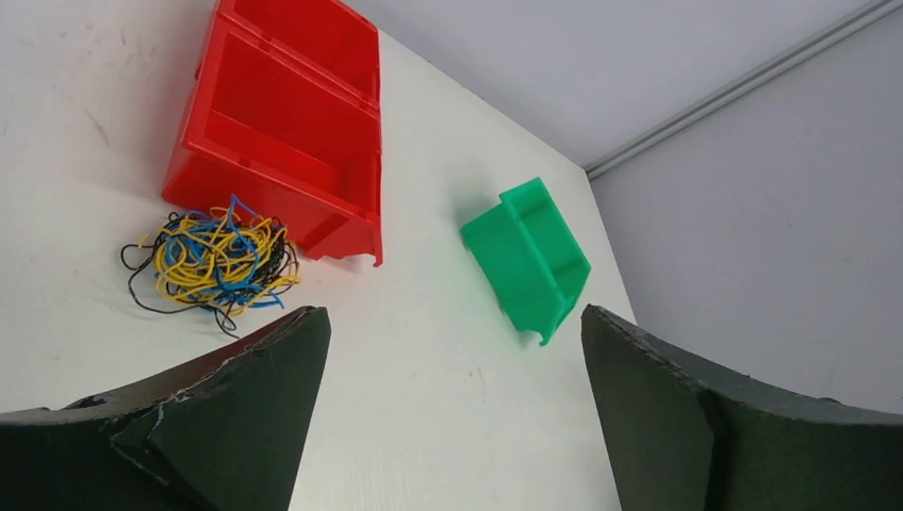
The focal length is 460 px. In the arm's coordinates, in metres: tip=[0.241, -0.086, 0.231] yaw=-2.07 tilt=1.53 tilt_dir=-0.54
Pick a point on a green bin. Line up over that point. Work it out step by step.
Green bin: pixel (519, 238)
Going straight down, the gripper lands at: (193, 444)
Offset right in the image: about 0.243 m
Offset up in the image: about 0.254 m
Image right, in the arm's axes = (cos(yaw), sin(yaw)) = (cos(-2.07), sin(-2.07)) = (-0.479, -0.878)
Image up, in the arm's axes = (-sin(yaw), cos(yaw)) = (0.878, -0.479)
Move = offset right * image right + offset up * image up = 0.243 * (-0.479, -0.878) + 0.254 * (0.878, -0.479) = (0.107, -0.335) m
Goal = tip + move = (0.241, -0.086) + (0.107, -0.335) = (0.348, -0.421) m
Distance to move = sqrt(0.107^2 + (-0.335)^2) = 0.352 m
Already lined up (within 0.02 m)? 0.352 >= 0.02, so no
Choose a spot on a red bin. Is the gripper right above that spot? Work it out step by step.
Red bin: pixel (280, 141)
Going straight down, the gripper lands at: (193, 444)
Offset right in the image: about -0.013 m, ignoring height (the point only appears right of the landing spot because of the viewpoint)
Offset up in the image: about 0.255 m
Image right, in the arm's axes = (cos(yaw), sin(yaw)) = (cos(-2.07), sin(-2.07)) = (-0.479, -0.878)
Image up, in the arm's axes = (-sin(yaw), cos(yaw)) = (0.878, -0.479)
Move = offset right * image right + offset up * image up = -0.013 * (-0.479, -0.878) + 0.255 * (0.878, -0.479) = (0.230, -0.111) m
Goal = tip + move = (0.241, -0.086) + (0.230, -0.111) = (0.471, -0.197) m
Distance to move = sqrt(0.230^2 + (-0.111)^2) = 0.255 m
Lined up (within 0.02 m)? 0.255 >= 0.02, so no
